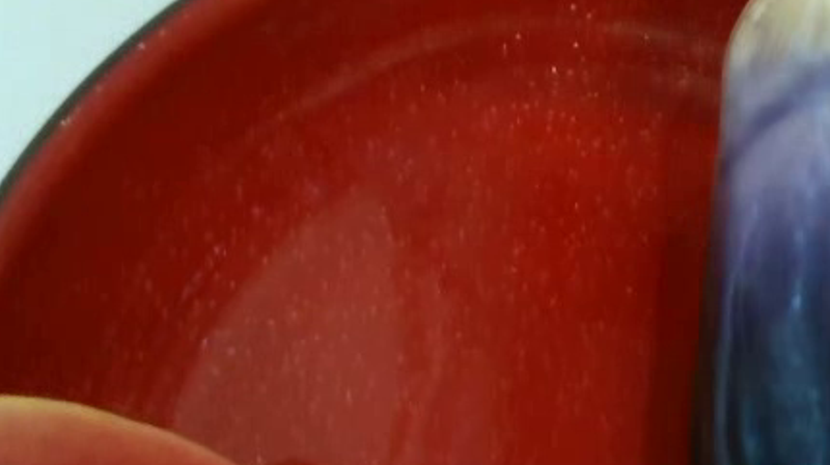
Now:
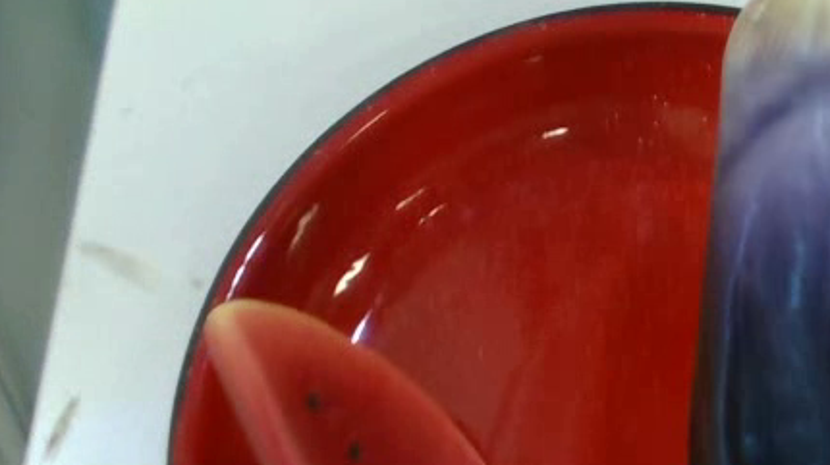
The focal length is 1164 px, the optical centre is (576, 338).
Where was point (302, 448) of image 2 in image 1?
out of view
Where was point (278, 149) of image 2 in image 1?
[24, 102]
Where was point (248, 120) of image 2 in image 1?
out of view
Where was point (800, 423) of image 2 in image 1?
moved
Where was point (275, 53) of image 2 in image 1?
out of view
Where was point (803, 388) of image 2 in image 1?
moved
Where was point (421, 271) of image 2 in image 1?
[251, 277]
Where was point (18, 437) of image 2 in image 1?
out of view
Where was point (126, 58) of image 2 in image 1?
out of view
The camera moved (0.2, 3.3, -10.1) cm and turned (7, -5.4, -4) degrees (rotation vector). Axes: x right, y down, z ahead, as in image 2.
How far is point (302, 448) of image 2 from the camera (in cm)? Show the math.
Same point in image 1: out of view, so can't triangulate
Depth ≈ 26.1 cm
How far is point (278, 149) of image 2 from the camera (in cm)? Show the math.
Same point in image 1: (24, 102)
Lens distortion: small
With the camera's turn undone = (24, 102) rotated by (-7, 5.4, 4) degrees = (173, 221)
Parallax in x = 173 - 278 = -105 px
Pixels from centre = 173 - 576 = -403 px
Depth = (focal length × move right - pixels from centre × move ahead) / parallax = (1164 × 0.2 - (-403) × (-10.1)) / (-105) = (232.8 - 4070.3) / (-105) = -3837.5 / (-105) = 36.5 cm
